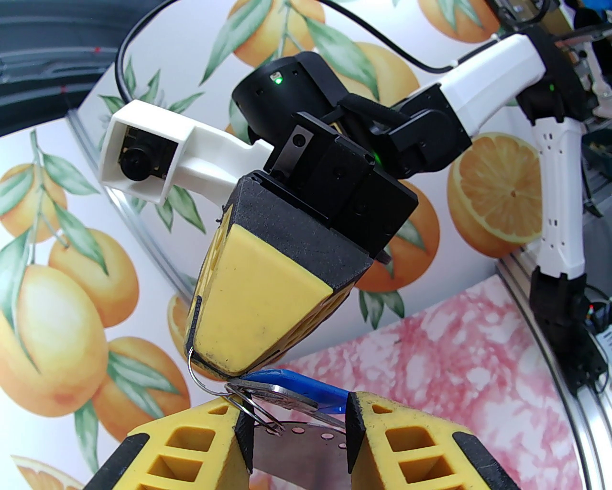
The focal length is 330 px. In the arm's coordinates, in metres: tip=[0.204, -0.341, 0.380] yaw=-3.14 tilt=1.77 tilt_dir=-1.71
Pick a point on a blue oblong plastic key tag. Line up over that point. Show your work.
Blue oblong plastic key tag: pixel (330, 397)
Where the gripper would land: (282, 395)
Offset right in the image ≈ 0.013 m
Offset up in the image ≈ -0.004 m
Image right, in the arm's axes = (cos(yaw), sin(yaw)) = (cos(-3.14), sin(-3.14)) = (-1.000, -0.002)
Image up, in the arm's axes = (-sin(yaw), cos(yaw)) = (0.002, -1.000)
Move = offset right × image right + offset up × image up = 0.013 × (-1.000, -0.002) + (-0.004) × (0.002, -1.000) = (-0.013, 0.004) m
Goal = tip + move = (0.204, -0.341) + (-0.013, 0.004) = (0.191, -0.337) m
Length of the move = √((-0.013)² + 0.004²) = 0.014 m
Lined up already (within 0.02 m)? 0.014 < 0.02, so yes
